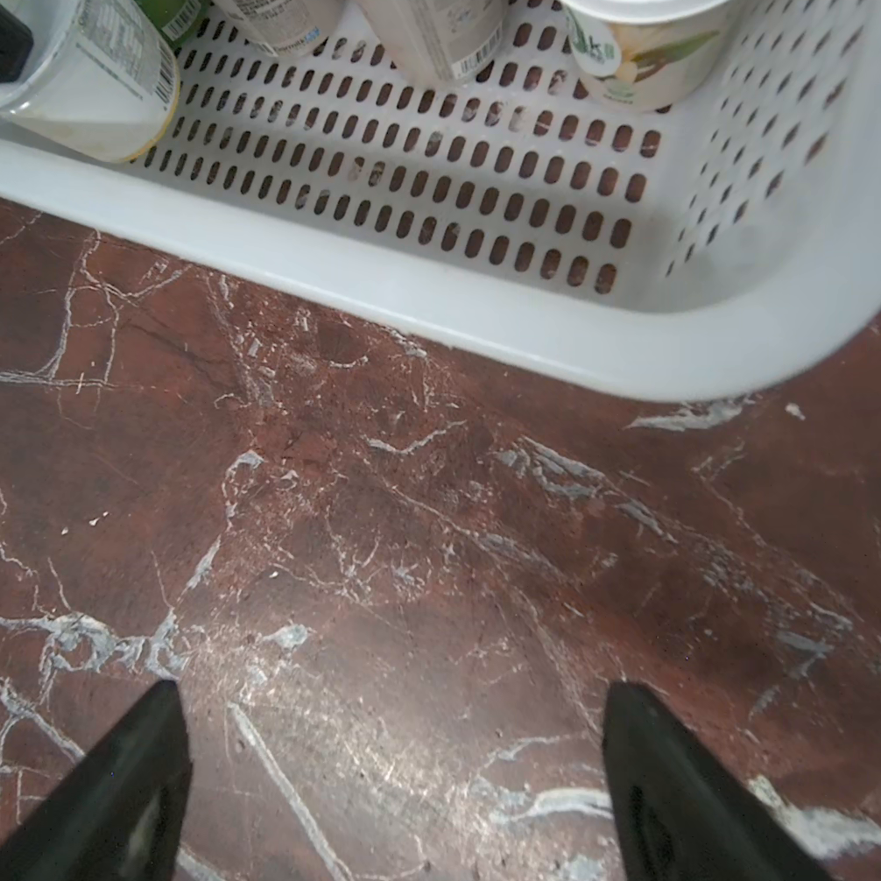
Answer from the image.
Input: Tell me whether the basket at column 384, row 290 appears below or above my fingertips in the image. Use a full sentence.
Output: In the image, the basket at column 384, row 290 is above the fingertips.
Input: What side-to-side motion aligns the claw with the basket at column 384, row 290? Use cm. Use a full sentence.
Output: To line the gripper up with the basket at column 384, row 290, it needs to move 0.2 centimetres to the left.
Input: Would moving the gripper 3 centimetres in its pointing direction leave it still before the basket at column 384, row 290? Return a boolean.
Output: True
